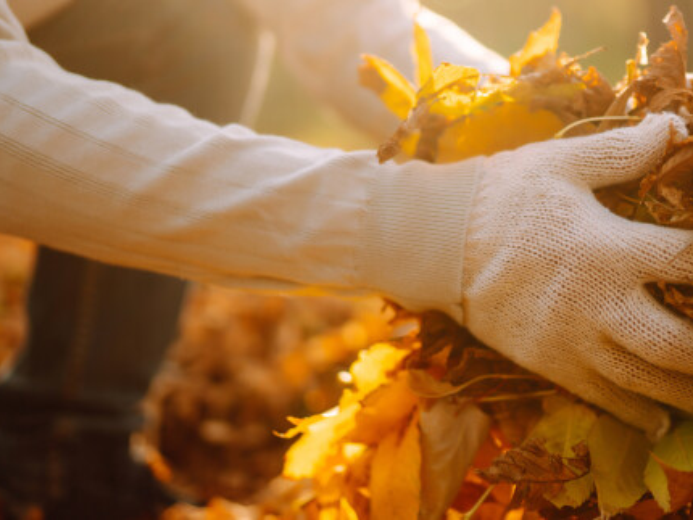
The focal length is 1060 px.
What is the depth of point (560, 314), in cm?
53.2
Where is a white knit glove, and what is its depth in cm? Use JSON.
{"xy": [587, 272], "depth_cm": 52.4}
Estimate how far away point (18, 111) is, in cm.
55.4
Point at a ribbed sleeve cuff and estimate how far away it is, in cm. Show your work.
Location: (419, 234)
Opposite edges: (406, 306), (432, 165)
Apparent size = sqrt((432 - 406)^2 + (306 - 165)^2) = 143 px
Actual size: about 7.6 cm
Distance = focal length * actual size / apparent size = 1060 * 7.6 / 143 = 56.3 cm
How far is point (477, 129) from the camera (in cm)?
60.1
